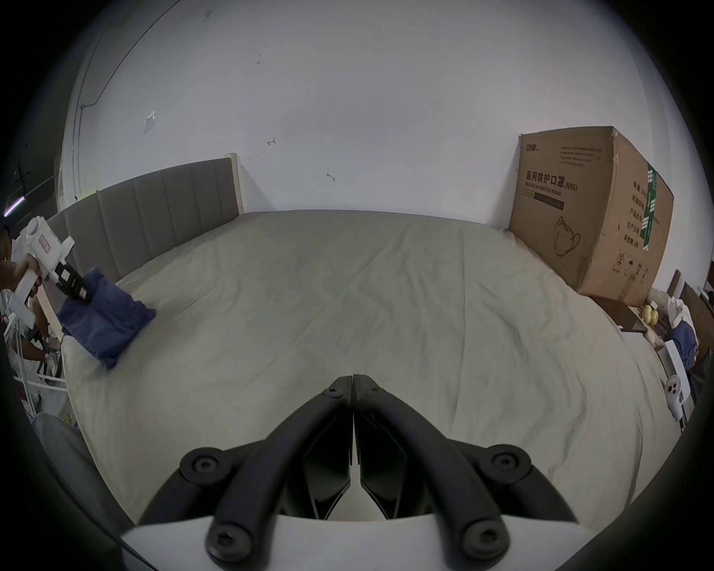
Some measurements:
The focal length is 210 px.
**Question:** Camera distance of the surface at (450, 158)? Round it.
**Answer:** 79 centimetres

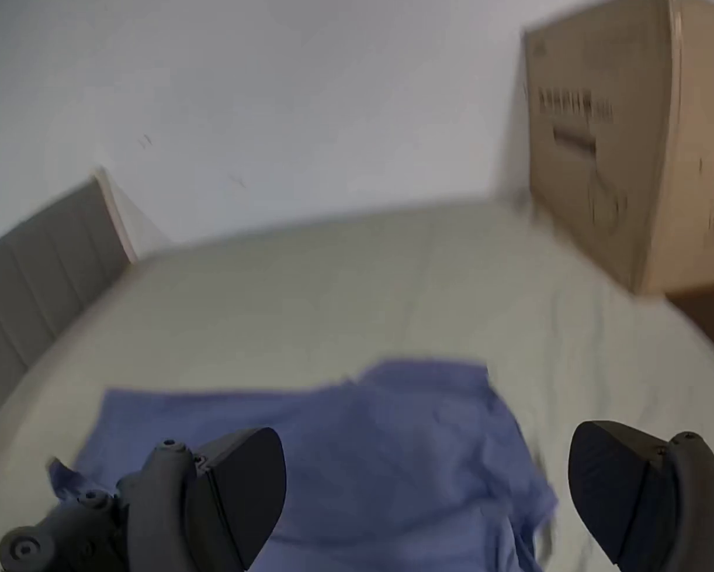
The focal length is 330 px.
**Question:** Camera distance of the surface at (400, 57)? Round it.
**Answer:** 77 centimetres

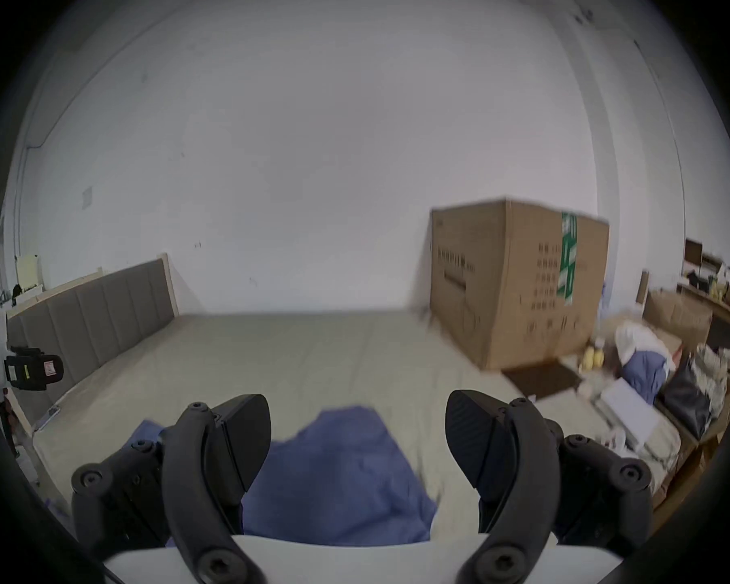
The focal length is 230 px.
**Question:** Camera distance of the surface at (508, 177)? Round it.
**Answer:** 103 centimetres

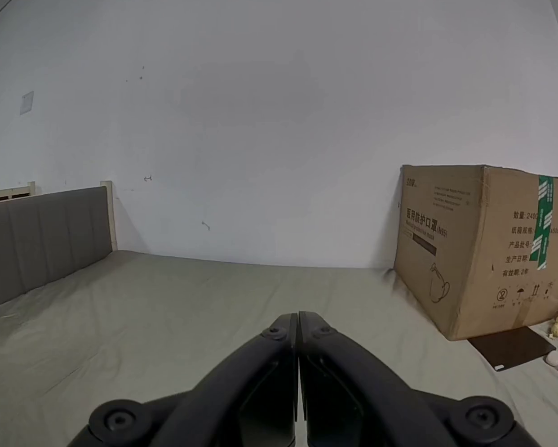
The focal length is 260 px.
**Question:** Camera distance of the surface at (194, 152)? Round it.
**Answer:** 115 centimetres

